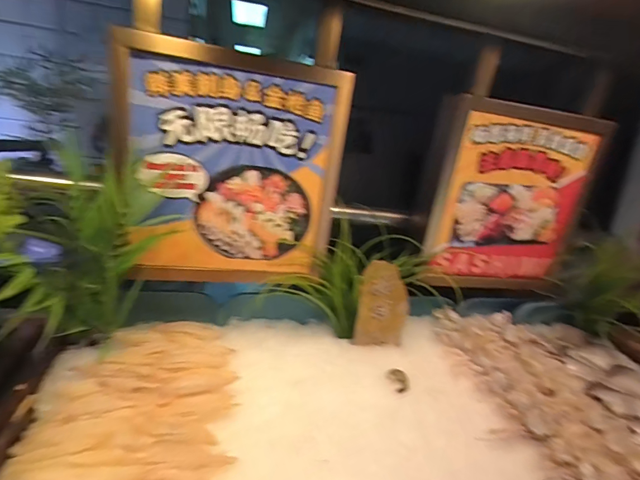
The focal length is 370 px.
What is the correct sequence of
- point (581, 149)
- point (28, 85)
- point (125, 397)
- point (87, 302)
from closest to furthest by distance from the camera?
1. point (125, 397)
2. point (87, 302)
3. point (581, 149)
4. point (28, 85)

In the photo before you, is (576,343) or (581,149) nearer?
(581,149)

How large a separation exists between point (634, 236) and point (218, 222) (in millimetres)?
1036

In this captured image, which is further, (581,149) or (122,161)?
(581,149)

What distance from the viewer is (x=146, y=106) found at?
1.755ft

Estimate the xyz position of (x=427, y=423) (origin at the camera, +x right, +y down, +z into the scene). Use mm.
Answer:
(160, 275, 550)

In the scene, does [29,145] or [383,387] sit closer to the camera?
[383,387]

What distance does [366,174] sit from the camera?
1810 millimetres

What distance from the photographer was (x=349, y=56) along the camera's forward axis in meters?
1.726

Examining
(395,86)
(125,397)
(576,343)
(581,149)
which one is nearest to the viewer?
(125,397)

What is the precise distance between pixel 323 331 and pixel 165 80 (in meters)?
0.501

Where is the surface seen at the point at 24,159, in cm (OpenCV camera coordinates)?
(-116.9, -31.9, 145.7)

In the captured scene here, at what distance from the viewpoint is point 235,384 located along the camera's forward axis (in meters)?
0.555

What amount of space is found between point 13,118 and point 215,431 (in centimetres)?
204.4

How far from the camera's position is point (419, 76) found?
1.359 metres

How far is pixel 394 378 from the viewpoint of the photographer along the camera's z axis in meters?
0.620

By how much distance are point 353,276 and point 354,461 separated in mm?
298

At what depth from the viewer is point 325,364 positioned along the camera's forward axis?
631 millimetres

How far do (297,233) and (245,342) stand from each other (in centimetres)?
21.1

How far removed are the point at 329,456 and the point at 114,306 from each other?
382mm

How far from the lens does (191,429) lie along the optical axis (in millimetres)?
473

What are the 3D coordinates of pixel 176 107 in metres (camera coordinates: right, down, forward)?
(-0.213, -0.196, 0.546)

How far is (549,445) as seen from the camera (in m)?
0.530
